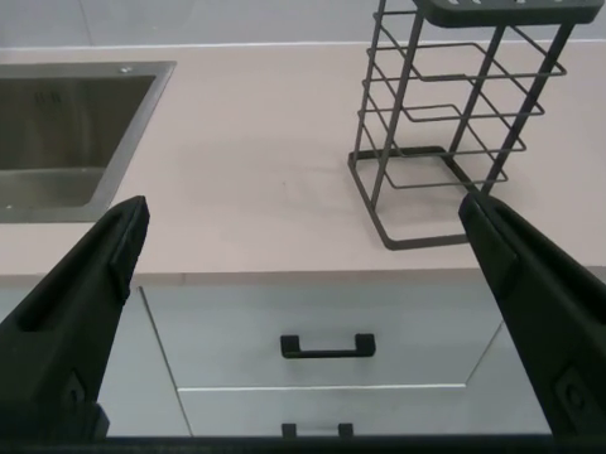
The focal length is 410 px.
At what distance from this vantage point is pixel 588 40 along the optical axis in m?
0.848

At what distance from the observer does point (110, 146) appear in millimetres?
692

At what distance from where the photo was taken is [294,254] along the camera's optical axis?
397 mm

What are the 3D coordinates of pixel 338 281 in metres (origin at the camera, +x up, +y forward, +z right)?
(-0.049, 0.376, 0.032)

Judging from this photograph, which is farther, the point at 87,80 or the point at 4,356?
the point at 87,80

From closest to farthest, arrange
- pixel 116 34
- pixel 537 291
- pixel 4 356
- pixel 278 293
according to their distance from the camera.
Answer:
1. pixel 4 356
2. pixel 537 291
3. pixel 278 293
4. pixel 116 34

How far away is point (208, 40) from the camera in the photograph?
0.765 meters

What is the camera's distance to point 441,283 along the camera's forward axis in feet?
1.264

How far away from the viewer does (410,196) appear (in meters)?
0.470

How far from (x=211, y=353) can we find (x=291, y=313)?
10.7 cm

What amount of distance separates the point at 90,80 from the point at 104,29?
0.496 feet

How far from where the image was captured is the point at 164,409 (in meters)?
0.518

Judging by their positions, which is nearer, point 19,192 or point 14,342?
point 14,342

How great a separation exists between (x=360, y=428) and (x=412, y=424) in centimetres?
7.5

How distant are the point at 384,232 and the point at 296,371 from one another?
0.191 metres

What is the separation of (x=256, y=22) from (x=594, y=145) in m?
0.577

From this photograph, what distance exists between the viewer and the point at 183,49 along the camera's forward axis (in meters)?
0.760

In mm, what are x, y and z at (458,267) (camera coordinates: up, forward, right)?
(-38, 390, 144)

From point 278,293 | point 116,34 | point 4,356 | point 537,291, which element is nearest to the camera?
point 4,356

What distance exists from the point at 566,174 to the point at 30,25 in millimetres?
895

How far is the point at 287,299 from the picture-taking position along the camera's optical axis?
0.382 m

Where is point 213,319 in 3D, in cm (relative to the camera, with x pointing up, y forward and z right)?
(-8.9, 39.3, -8.6)

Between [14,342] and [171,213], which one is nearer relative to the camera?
[14,342]
